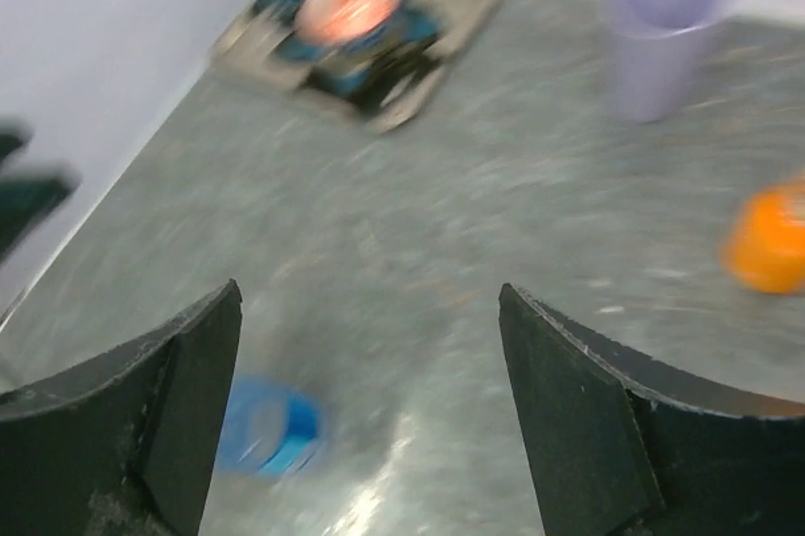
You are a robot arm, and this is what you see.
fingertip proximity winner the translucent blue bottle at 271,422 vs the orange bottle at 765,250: translucent blue bottle
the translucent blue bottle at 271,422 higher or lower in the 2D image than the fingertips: lower
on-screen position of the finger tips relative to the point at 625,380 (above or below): above
